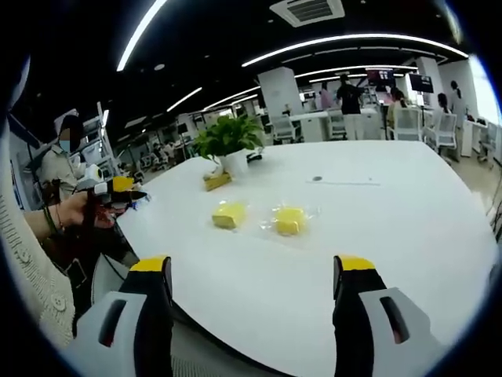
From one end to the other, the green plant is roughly 35.8 cm.
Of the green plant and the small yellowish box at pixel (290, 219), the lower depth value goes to the small yellowish box.
